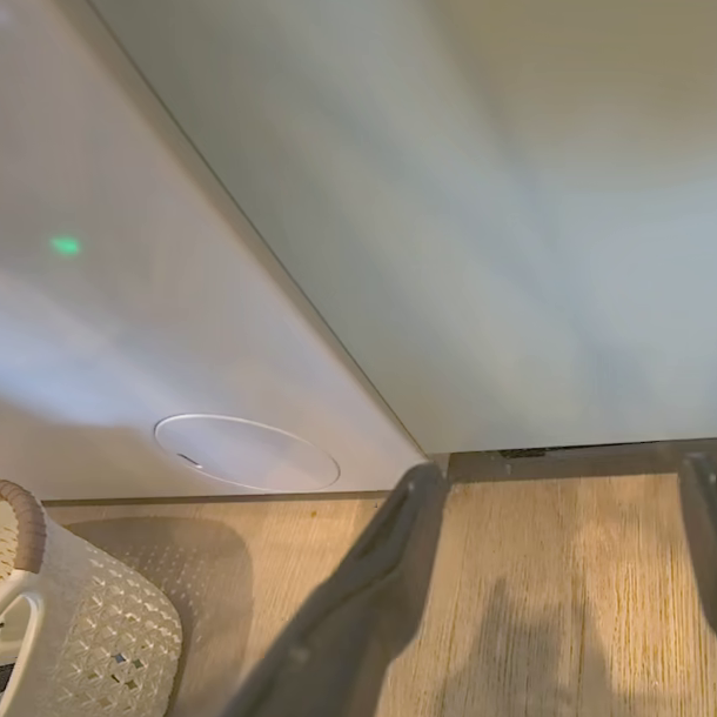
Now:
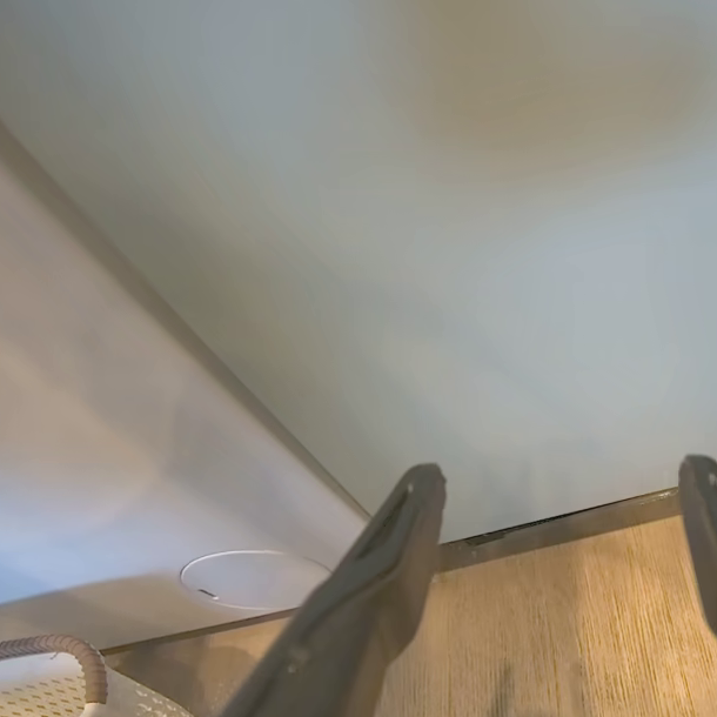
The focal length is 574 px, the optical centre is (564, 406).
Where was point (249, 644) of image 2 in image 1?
[241, 523]
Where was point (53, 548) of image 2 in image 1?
out of view
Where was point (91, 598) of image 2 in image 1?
[55, 442]
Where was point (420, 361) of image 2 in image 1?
[472, 174]
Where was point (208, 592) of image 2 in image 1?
[190, 459]
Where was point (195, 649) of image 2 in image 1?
[181, 516]
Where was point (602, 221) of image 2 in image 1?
out of view
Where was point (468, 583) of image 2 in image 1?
[495, 501]
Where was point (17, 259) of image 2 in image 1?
out of view
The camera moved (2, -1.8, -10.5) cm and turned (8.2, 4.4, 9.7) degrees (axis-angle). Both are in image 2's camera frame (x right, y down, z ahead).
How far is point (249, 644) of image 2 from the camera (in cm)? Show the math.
Same point in image 1: (241, 523)
Lens distortion: small
Corrected for the turn = (241, 523) rotated by (-8.2, -4.4, -9.7) degrees = (197, 683)
Shift in x = 197 - 249 = -52 px
Pixels from centre = 197 - 564 = -367 px
Depth = (focal length · move right - pixels from centre · move ahead) / shift = (574 · 2 - (-367) · (-10.5)) / (-52) = (1148 - 3853.5) / (-52) = -2705.5 / (-52) = 52.0 cm
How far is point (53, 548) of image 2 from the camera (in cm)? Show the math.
Same point in image 1: out of view, so can't triangulate
Estimated depth ≈ 37.2 cm
